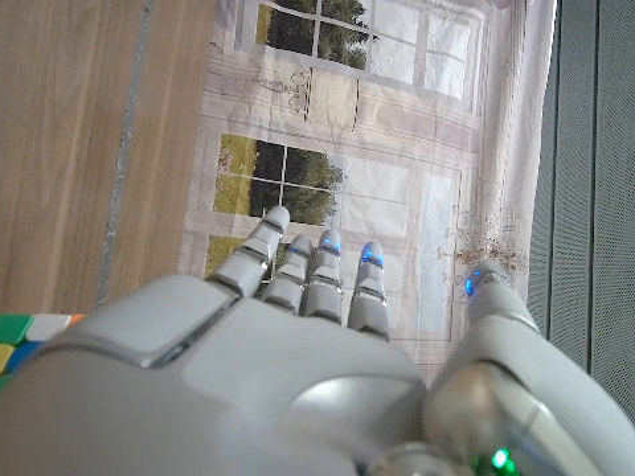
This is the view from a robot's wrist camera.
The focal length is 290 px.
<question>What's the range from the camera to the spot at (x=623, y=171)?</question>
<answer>around 111.3cm</answer>
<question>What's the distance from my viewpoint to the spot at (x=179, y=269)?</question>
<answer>around 59.5cm</answer>
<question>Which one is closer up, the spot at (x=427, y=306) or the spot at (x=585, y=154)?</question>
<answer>the spot at (x=427, y=306)</answer>
